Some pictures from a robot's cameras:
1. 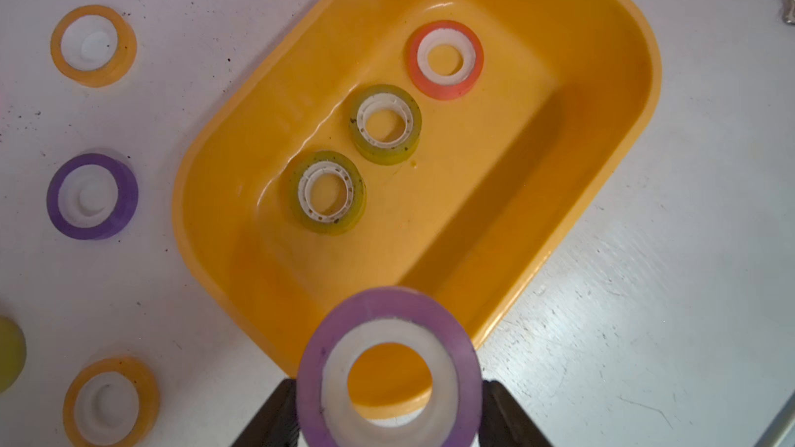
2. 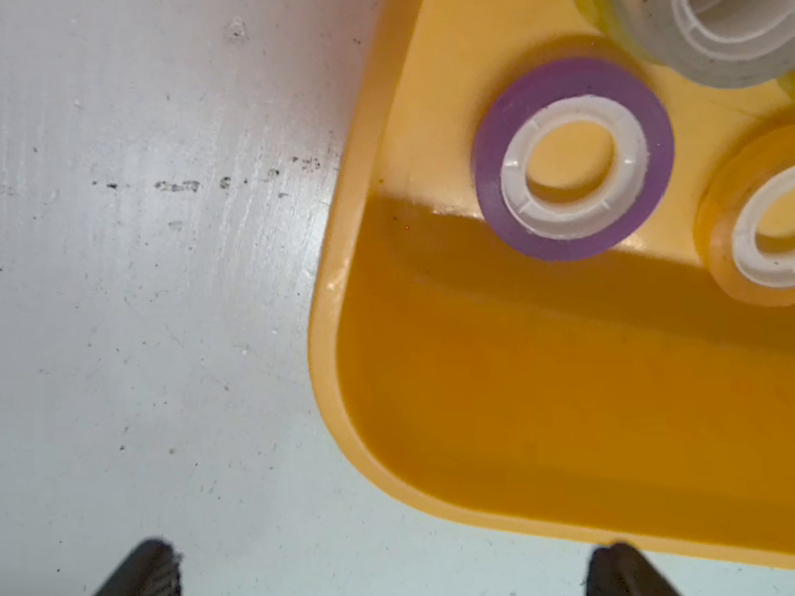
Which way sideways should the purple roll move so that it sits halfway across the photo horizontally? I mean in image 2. left
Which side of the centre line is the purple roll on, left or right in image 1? left
